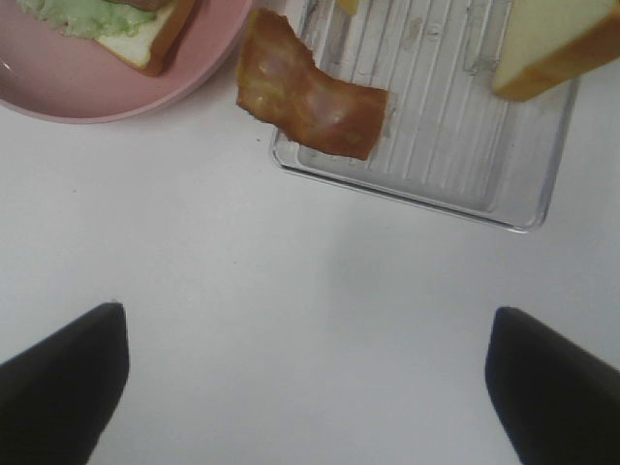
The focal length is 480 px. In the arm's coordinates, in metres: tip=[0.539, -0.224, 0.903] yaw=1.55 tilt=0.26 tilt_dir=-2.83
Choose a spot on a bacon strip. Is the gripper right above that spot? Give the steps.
Bacon strip: at (325, 113)
Spot straight below the gripper: (328, 236)
Error right in the picture ≈ -0.002 m
Error up in the picture ≈ 0.071 m
Picture right, in the arm's axes = (cos(yaw), sin(yaw)) = (cos(1.55), sin(1.55)) = (0.021, 1.000)
Picture up, in the arm's axes = (-sin(yaw), cos(yaw)) = (-1.000, 0.021)
Move = error right · picture right + error up · picture up = -0.002 · (0.021, 1.000) + 0.071 · (-1.000, 0.021) = (-0.071, -0.001) m
New position = tip + move = (0.539, -0.224) + (-0.071, -0.001) = (0.468, -0.225) m
Length of the move = √((-0.071)² + (-0.001)²) = 0.071 m
Lined up (within 0.02 m)? 0.071 ≥ 0.02, so no
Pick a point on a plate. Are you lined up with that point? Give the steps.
Plate: at (59, 77)
Spot straight below the gripper: (328, 236)
Error right in the picture ≈ -0.159 m
Error up in the picture ≈ 0.091 m
Picture right, in the arm's axes = (cos(yaw), sin(yaw)) = (cos(1.55), sin(1.55)) = (0.021, 1.000)
Picture up, in the arm's axes = (-sin(yaw), cos(yaw)) = (-1.000, 0.021)
Move = error right · picture right + error up · picture up = -0.159 · (0.021, 1.000) + 0.091 · (-1.000, 0.021) = (-0.094, -0.157) m
New position = tip + move = (0.539, -0.224) + (-0.094, -0.157) = (0.445, -0.381) m
Length of the move = √((-0.094)² + (-0.157)²) = 0.183 m
Lined up (within 0.02 m)? 0.183 ≥ 0.02, so no
